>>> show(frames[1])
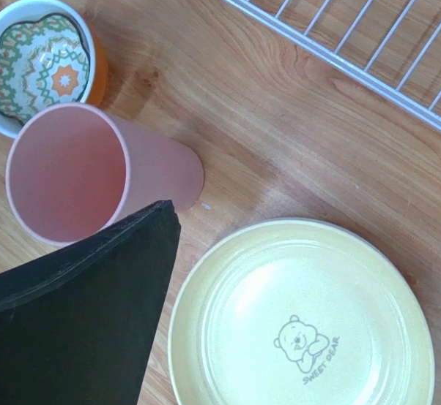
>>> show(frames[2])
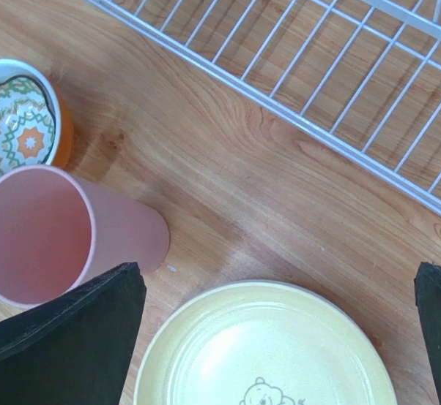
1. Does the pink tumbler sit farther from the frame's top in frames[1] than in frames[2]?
No.
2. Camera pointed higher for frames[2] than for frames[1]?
Yes.
